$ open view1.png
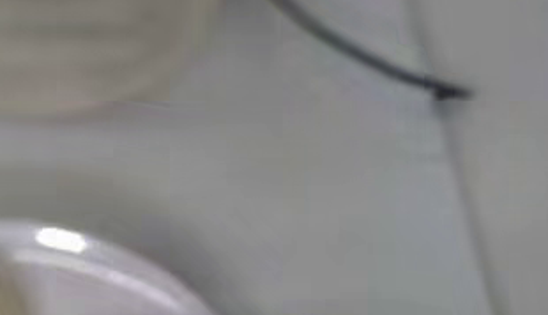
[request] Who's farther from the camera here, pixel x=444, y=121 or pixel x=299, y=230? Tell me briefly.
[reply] My answer is pixel x=444, y=121.
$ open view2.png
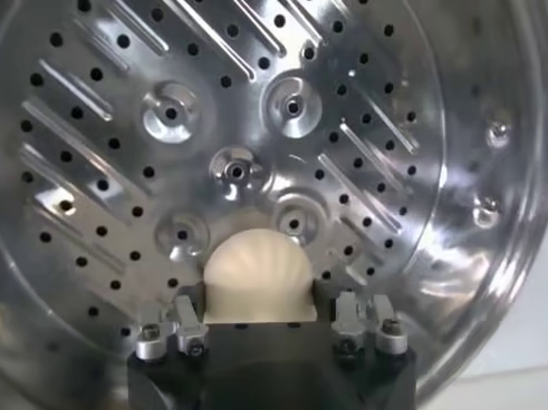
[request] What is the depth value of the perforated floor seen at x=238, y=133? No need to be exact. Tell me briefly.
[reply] The perforated floor seen at x=238, y=133 sits about 22 centimeters away.
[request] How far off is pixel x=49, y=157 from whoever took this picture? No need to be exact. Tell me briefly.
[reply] Looks like 20 centimeters.
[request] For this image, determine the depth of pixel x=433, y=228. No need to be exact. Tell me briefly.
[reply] About 26 centimeters from the camera.
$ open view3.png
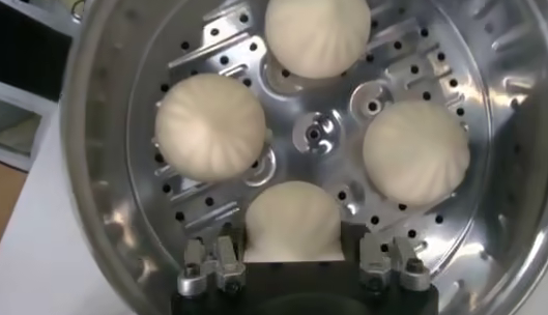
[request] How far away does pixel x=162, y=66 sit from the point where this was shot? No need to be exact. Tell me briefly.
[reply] 26 centimeters, roughly.
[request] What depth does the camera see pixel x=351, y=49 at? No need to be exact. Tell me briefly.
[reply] I'd say 23 centimeters.
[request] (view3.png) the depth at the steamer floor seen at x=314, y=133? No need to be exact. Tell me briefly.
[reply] Close to 26 centimeters.
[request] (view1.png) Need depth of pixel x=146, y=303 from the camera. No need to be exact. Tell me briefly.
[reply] 32 centimeters or so.
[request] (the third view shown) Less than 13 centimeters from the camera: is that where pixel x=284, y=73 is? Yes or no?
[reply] No.
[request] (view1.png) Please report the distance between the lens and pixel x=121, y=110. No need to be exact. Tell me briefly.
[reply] It's 39 centimeters away.
